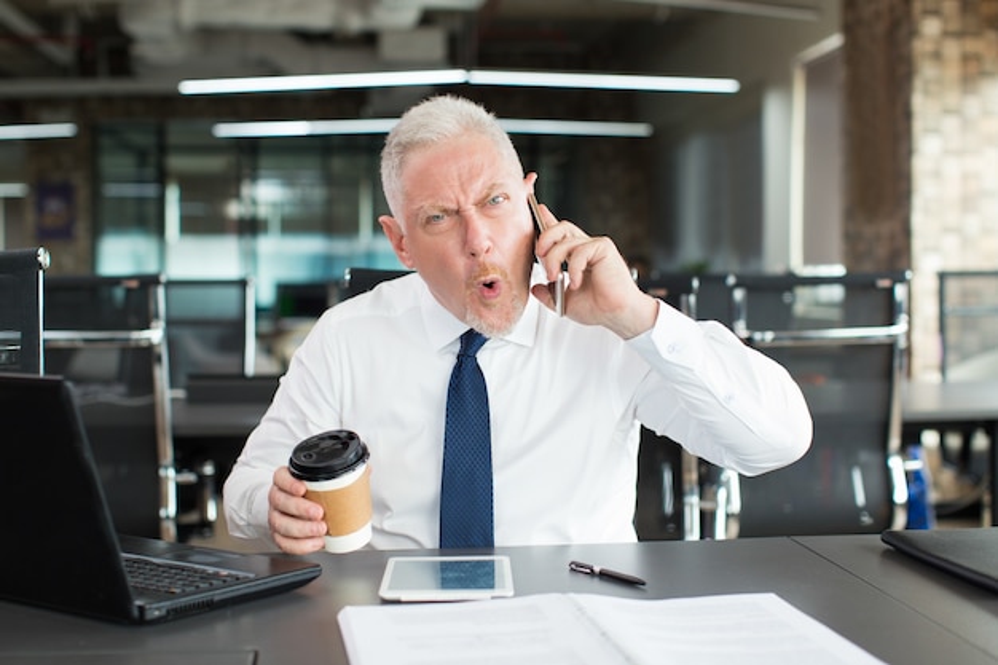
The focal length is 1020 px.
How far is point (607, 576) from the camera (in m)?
1.153
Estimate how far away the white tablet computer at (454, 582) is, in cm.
112.2
